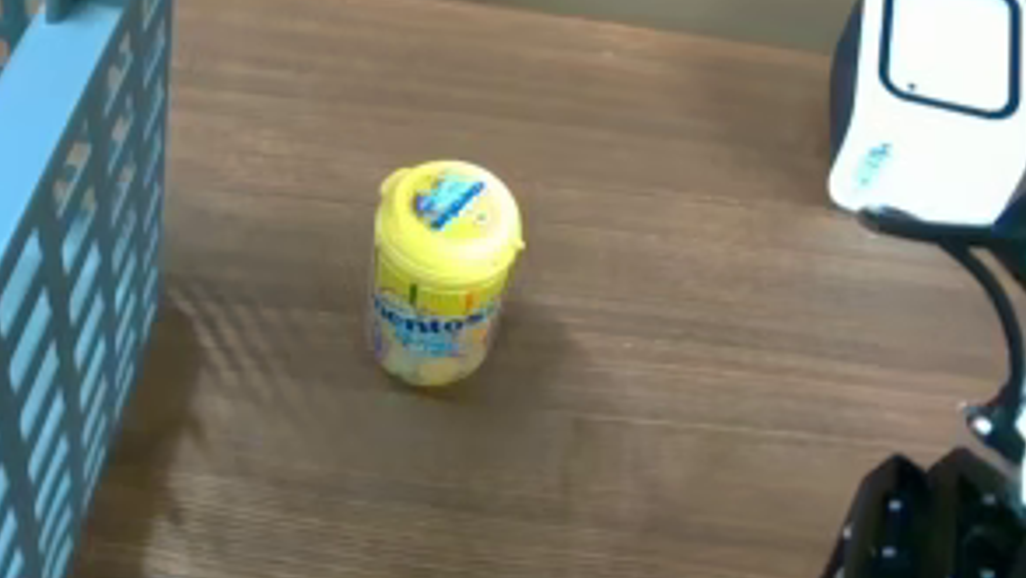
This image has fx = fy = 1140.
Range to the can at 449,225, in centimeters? ~43.5 cm.
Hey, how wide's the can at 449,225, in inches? ~2.1 in.
